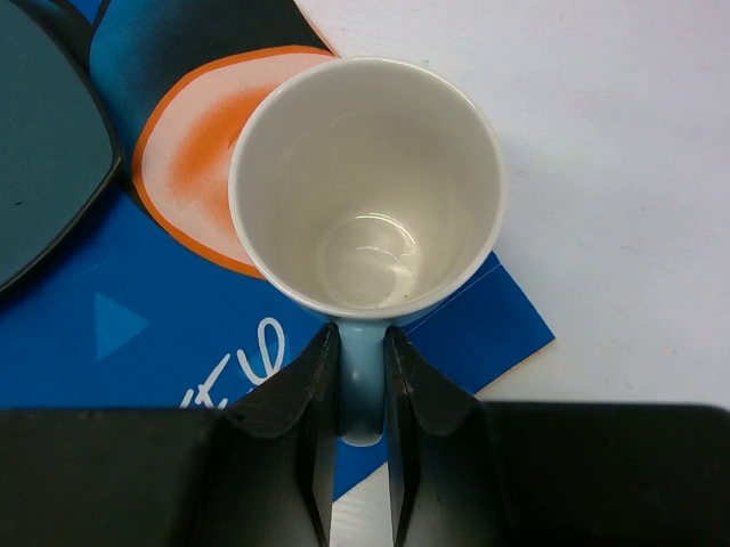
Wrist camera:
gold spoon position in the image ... Can't see any gold spoon
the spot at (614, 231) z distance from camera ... 23.8 cm
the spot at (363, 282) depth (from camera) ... 18.2 cm
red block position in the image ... Not in this picture
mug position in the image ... (367, 182)
